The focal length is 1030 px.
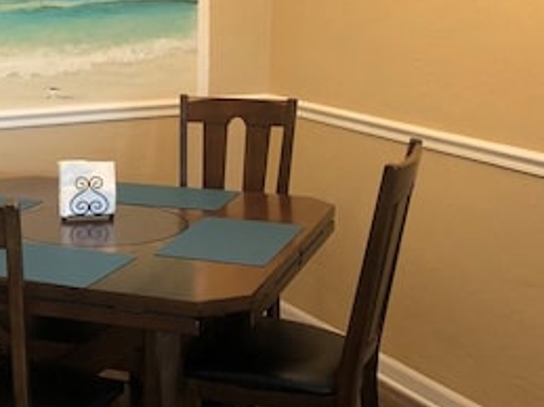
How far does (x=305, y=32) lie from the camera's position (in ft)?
12.8

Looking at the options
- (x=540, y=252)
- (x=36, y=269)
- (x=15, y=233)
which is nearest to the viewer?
(x=15, y=233)

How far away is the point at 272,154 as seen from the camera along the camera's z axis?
4.05 metres

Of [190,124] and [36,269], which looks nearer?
[36,269]

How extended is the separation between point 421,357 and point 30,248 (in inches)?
61.1

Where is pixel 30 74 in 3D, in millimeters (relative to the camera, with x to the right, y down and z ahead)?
(-860, -462, 3584)

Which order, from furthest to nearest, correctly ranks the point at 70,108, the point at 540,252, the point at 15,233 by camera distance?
the point at 70,108 → the point at 540,252 → the point at 15,233

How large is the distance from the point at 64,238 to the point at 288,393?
0.67 meters

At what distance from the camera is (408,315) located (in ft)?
11.7

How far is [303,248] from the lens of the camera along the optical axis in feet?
8.59

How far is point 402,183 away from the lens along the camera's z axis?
2.40m

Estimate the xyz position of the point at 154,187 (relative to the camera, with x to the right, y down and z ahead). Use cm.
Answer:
(-36, -5, 314)

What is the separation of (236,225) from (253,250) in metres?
0.24

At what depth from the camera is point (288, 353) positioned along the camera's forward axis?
261 cm

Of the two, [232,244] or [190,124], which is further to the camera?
[190,124]

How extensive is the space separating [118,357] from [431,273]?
1.29 metres

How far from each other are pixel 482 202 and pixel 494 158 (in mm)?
153

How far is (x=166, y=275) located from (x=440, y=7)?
1.44 meters

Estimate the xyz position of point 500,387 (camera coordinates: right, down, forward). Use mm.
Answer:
(670, 545, 3208)

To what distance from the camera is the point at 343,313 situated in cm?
393

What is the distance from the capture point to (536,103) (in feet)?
9.77

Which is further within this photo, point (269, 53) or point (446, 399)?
point (269, 53)

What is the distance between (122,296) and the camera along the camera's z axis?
7.13ft
